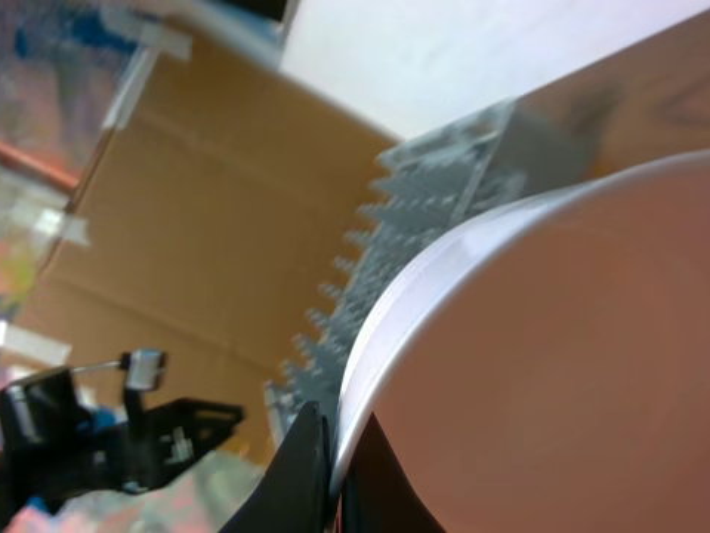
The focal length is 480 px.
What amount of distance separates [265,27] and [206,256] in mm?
518

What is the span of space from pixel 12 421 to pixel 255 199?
2.245 ft

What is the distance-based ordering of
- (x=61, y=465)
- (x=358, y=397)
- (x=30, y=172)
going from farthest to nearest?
(x=30, y=172)
(x=61, y=465)
(x=358, y=397)

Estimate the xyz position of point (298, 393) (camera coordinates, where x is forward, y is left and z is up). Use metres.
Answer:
(0.799, 0.096, -0.211)

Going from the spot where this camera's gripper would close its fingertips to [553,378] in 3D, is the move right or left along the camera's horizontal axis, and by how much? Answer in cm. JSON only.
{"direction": "right", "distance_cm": 6.4}

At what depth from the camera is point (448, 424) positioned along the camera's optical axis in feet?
0.440

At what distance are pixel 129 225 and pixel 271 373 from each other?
442 millimetres

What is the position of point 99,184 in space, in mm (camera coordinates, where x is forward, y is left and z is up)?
(982, 540, 174)

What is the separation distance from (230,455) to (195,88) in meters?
0.816

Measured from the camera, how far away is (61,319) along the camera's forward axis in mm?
973

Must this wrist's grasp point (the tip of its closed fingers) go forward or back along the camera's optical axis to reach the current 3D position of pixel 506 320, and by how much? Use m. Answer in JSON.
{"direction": "forward", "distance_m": 0.039}

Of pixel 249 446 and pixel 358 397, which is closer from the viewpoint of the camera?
pixel 358 397

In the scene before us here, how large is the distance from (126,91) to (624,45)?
908mm

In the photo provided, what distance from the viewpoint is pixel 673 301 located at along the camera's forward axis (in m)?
0.136

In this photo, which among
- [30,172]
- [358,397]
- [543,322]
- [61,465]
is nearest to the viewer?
[358,397]

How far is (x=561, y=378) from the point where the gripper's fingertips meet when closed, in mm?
83

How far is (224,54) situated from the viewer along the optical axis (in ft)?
3.346

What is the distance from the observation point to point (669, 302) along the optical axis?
137 millimetres

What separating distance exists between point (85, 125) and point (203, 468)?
2.585ft

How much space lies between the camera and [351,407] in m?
0.084

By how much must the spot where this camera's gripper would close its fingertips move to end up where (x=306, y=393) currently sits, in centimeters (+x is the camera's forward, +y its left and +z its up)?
(68.8, 7.5, -17.2)

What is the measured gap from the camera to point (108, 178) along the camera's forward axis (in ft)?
3.232

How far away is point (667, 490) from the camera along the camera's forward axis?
5.62 inches

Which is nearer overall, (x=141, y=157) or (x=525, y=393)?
(x=525, y=393)

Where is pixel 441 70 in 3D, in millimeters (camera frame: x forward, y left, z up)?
(742, -132, 301)

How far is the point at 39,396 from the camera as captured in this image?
0.445 meters

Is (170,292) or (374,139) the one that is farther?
(374,139)
